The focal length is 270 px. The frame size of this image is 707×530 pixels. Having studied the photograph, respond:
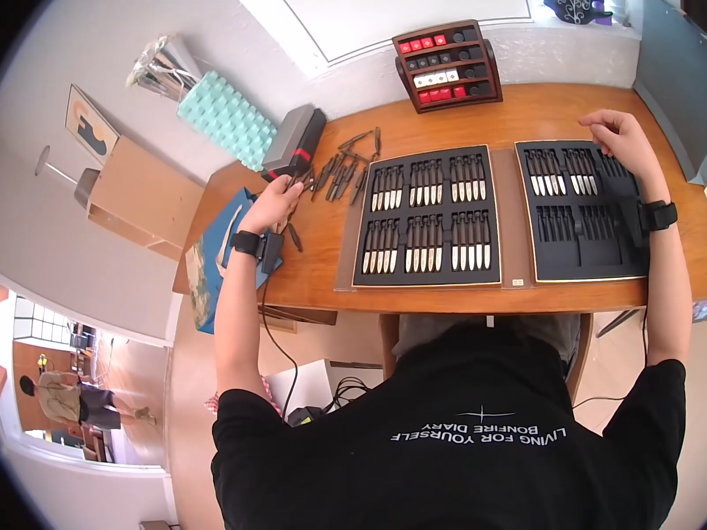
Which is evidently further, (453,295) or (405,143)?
(405,143)

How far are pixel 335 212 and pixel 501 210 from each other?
31.0 cm

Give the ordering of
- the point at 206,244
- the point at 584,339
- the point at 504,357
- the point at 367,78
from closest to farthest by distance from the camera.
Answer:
1. the point at 504,357
2. the point at 584,339
3. the point at 367,78
4. the point at 206,244

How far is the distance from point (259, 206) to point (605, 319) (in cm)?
121.3

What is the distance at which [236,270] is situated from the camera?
15.99 inches

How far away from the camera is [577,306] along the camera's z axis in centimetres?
26.8

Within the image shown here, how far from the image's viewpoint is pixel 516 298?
1.025ft

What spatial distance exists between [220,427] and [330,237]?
1.255 feet

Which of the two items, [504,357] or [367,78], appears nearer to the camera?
[504,357]

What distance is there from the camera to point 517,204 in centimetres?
35.3

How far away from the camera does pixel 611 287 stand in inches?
9.53

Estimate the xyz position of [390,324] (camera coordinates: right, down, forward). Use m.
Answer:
(0.086, 0.138, 0.622)

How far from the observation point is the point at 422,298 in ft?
1.249

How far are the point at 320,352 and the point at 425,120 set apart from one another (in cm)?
118.9

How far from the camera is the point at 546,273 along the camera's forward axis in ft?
0.935

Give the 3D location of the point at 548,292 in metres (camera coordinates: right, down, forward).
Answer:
(0.257, 0.038, 0.292)

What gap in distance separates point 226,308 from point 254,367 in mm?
100

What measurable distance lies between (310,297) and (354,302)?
0.332ft

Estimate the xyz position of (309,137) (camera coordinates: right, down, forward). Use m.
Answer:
(-0.118, -0.321, 0.631)

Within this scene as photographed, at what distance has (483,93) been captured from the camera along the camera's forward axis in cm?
39.2

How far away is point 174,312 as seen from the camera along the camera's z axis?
2.113 m

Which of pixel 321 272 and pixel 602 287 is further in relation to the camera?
pixel 321 272

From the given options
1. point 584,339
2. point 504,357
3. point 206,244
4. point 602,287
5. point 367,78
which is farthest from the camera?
point 206,244
